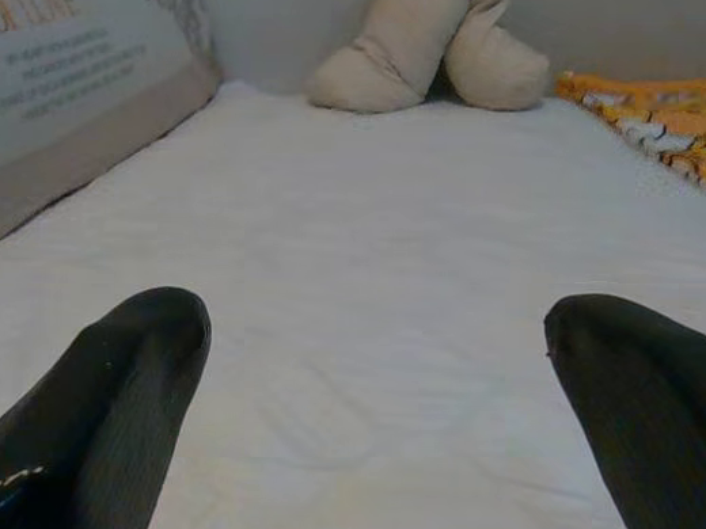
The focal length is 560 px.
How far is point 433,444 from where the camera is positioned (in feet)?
1.116

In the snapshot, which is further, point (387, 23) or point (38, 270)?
point (387, 23)

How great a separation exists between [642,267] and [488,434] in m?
0.294

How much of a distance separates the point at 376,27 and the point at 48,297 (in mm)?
830

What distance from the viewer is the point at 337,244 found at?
1.870ft

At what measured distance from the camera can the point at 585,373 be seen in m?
0.093

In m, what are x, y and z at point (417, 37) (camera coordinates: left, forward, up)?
(-0.120, 1.038, 0.426)

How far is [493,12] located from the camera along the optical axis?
1.050 metres

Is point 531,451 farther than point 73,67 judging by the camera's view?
No

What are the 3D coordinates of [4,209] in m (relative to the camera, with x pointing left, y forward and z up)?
(0.368, 0.574, 0.058)

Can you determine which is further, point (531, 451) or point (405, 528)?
point (531, 451)

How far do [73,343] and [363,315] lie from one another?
388 mm

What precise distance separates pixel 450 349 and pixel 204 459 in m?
0.195

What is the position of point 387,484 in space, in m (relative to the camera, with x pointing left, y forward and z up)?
(-0.019, 0.313, -0.124)

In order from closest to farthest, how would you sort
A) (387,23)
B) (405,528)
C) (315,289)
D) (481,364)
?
1. (405,528)
2. (481,364)
3. (315,289)
4. (387,23)

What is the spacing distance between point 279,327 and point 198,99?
2.479 ft

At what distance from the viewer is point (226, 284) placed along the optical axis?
1.622ft

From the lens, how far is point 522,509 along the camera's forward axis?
0.302 meters

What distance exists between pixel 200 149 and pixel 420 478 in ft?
2.159

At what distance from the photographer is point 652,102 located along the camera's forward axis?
43.03 inches

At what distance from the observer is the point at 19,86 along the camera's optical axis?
2.025 ft

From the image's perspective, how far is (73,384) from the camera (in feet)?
0.217

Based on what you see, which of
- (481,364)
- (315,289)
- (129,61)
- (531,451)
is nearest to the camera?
(531,451)
